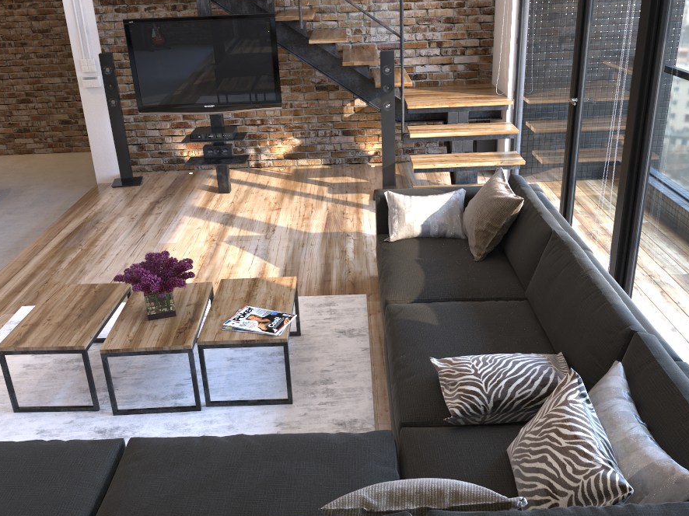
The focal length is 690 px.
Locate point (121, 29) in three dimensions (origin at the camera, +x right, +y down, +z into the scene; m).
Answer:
(-2.06, -2.11, 6.40)

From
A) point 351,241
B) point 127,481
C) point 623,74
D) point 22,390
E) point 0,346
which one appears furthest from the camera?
point 351,241

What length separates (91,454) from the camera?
2.35 metres

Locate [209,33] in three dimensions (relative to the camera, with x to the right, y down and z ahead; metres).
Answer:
(-1.07, -1.78, 5.49)

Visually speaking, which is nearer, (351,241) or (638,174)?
(638,174)

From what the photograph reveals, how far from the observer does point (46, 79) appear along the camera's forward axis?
8.30 metres

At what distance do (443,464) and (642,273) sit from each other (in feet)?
6.00

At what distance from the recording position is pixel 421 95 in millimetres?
6137

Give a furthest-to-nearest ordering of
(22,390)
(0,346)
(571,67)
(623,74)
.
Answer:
(571,67)
(623,74)
(22,390)
(0,346)

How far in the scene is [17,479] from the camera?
7.31 ft

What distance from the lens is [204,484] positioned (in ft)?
7.07

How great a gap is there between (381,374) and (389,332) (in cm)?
38

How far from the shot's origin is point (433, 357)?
2796 mm

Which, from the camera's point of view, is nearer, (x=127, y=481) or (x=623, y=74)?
(x=127, y=481)

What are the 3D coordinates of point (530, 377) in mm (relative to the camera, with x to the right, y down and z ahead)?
(650, 417, 2404)

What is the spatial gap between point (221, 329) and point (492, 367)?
4.18 ft

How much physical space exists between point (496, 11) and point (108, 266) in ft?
13.4

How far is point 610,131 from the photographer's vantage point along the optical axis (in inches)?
151

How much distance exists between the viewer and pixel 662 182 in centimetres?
322

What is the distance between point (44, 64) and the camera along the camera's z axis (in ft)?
27.0

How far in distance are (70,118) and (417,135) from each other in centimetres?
495

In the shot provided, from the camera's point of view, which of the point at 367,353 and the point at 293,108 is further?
the point at 293,108

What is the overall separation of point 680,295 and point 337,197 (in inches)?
131
